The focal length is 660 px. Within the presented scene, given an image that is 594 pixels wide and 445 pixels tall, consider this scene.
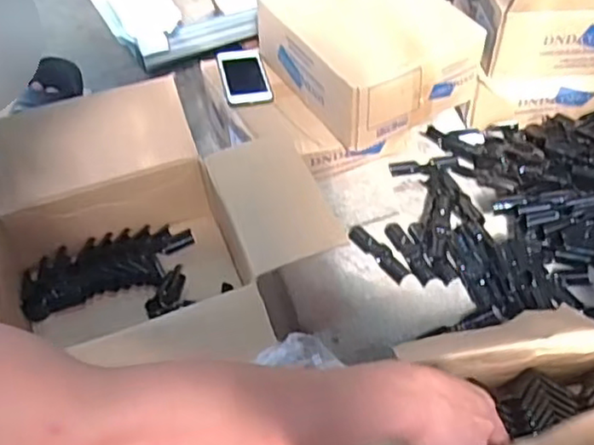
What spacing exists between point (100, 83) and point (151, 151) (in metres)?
0.502

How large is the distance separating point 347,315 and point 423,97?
38.1 cm

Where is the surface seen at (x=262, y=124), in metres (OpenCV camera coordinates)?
(-0.055, -0.163, 1.097)

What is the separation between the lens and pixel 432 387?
1.877 ft

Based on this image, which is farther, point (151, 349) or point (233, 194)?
point (233, 194)

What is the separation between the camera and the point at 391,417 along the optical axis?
544 mm

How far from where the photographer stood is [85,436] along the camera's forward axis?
43.6 cm

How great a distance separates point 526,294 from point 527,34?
1.467ft

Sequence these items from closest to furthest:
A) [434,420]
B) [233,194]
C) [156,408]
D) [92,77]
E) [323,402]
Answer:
[156,408] → [323,402] → [434,420] → [233,194] → [92,77]

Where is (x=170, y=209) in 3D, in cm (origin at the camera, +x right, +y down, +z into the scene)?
(-20.1, -2.1, 108.8)

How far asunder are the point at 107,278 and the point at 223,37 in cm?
53.4

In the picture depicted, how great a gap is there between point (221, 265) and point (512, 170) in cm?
51.9

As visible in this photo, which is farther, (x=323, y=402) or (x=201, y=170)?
(x=201, y=170)

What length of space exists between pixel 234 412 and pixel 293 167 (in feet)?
1.915

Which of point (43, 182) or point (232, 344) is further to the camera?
point (43, 182)

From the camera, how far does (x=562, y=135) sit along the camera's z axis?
44.93 inches

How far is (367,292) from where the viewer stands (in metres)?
1.004

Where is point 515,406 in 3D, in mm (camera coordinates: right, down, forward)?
(265, 224, 784)

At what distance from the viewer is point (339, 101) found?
40.32 inches

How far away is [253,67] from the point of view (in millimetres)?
1223

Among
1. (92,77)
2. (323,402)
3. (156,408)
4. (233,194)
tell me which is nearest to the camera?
(156,408)

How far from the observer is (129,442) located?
447 mm

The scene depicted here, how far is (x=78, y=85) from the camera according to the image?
1127 mm
